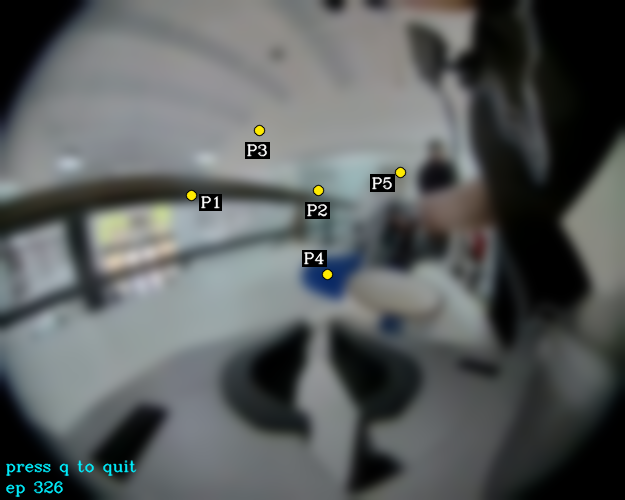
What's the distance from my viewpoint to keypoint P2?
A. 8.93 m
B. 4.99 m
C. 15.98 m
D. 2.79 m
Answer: B. 4.99 m
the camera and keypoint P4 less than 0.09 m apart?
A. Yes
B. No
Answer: B. No
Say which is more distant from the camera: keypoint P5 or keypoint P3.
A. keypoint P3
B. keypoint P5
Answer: B. keypoint P5
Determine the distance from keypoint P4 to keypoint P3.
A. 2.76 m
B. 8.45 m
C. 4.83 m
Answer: C. 4.83 m
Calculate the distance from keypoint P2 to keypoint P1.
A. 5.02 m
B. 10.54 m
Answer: A. 5.02 m
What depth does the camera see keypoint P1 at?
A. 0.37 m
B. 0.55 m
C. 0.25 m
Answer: A. 0.37 m
